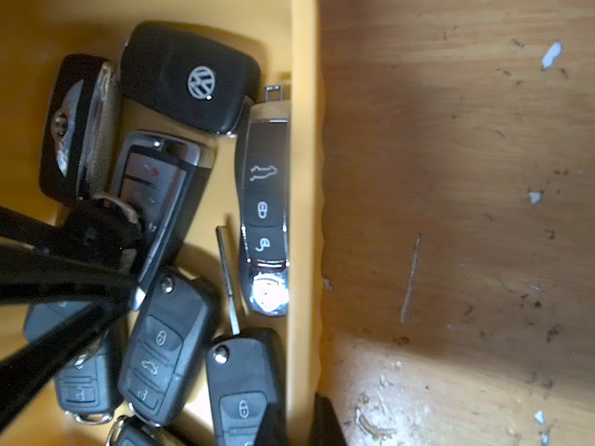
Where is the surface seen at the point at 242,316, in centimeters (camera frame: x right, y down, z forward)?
(-2.2, 3.5, 13.7)

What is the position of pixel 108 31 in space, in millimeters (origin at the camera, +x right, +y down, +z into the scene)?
(-86, -81, 152)

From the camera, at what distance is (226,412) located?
0.128 meters

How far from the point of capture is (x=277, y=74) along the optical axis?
0.445ft

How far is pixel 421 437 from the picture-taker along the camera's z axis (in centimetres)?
13.3

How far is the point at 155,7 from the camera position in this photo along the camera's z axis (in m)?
0.143

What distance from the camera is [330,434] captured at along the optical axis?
0.259ft

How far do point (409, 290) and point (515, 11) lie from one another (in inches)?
3.93

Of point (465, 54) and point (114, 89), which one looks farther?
point (114, 89)

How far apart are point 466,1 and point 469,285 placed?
9.7 centimetres

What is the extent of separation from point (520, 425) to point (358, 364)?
5.9 cm

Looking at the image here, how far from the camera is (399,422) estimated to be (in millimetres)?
135

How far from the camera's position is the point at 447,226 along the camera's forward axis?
129 millimetres

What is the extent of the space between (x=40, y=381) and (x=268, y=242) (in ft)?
0.258

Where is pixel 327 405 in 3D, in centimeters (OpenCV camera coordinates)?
(0.8, 4.5, 9.0)

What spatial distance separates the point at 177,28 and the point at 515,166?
0.474 feet

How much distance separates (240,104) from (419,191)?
0.247 feet

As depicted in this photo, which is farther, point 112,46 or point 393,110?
point 112,46

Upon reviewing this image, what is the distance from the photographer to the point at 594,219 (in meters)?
0.117

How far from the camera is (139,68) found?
0.141 m

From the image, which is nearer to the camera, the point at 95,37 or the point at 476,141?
the point at 476,141
